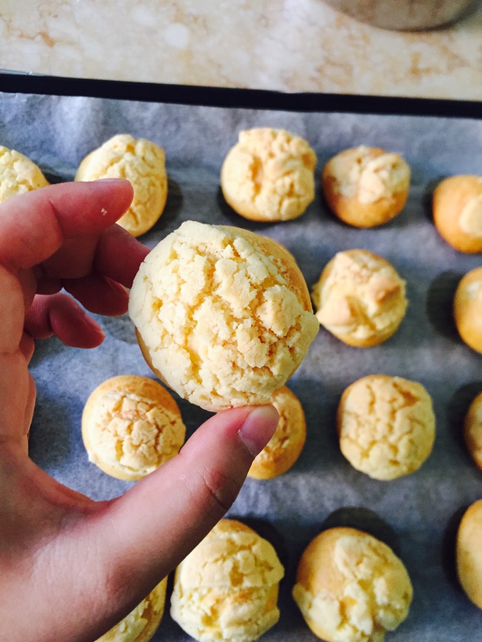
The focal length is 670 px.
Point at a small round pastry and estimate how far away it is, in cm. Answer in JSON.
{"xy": [222, 314], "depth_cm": 16.6}
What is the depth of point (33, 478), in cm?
16.3
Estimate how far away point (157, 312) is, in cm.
17.5
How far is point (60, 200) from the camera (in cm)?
19.2
